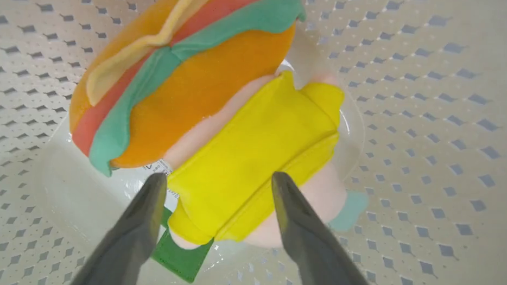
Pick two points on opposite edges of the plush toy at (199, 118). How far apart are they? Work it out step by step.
True size ≈ 14.3 cm
Opposite edges: (77, 146), (338, 88)
Size in the image = sqrt((338 - 77)^2 + (146 - 88)^2) = 267 px
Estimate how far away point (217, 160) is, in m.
0.128
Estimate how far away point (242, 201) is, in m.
0.130
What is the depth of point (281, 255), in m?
0.224
